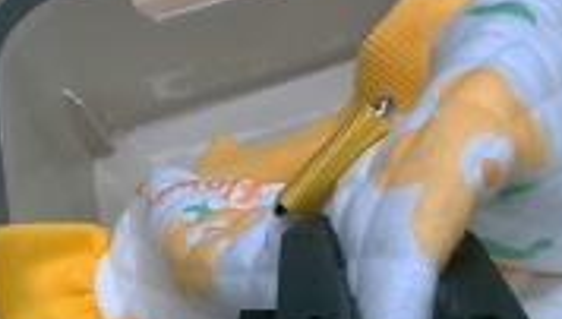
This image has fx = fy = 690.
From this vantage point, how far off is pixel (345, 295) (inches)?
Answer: Its depth is about 3.4in.
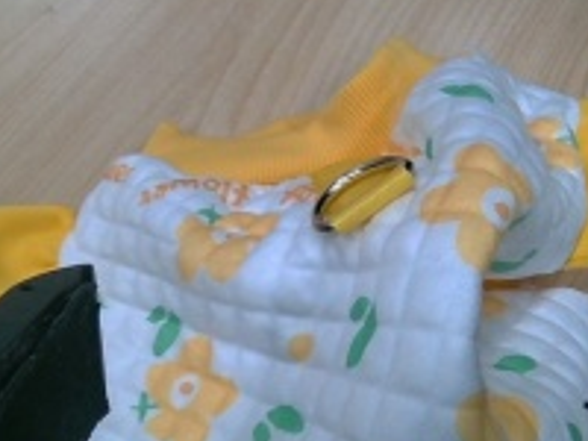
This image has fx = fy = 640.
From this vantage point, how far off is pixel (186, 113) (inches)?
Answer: Its depth is about 9.5in.
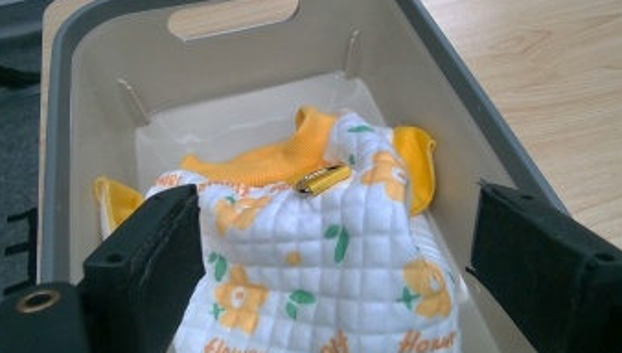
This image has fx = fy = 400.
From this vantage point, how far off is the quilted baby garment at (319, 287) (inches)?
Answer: Its depth is about 6.2in.
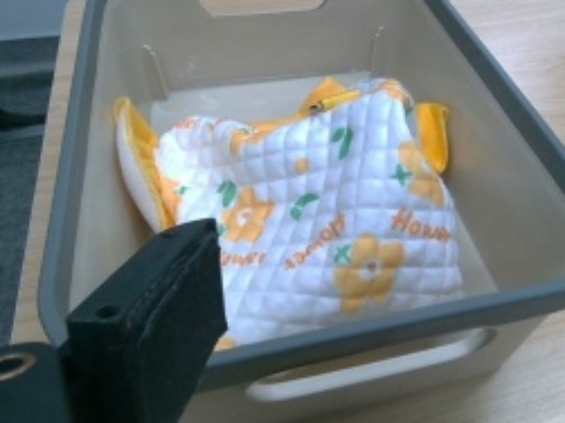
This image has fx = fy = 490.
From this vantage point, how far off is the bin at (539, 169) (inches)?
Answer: Its depth is about 7.8in.
